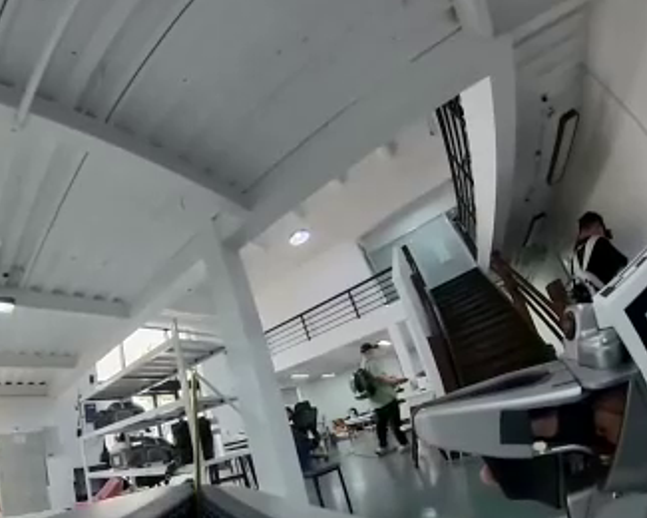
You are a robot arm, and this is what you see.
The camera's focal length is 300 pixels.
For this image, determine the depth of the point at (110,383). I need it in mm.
Approximately 2038 mm
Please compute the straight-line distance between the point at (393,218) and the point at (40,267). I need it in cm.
Approximately 857.6 cm
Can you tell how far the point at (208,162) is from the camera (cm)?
Approximately 204.5 cm
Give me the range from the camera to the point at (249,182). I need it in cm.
Approximately 239.9 cm
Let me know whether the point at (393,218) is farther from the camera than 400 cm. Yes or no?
Yes
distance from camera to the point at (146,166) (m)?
Approximately 1.565 m
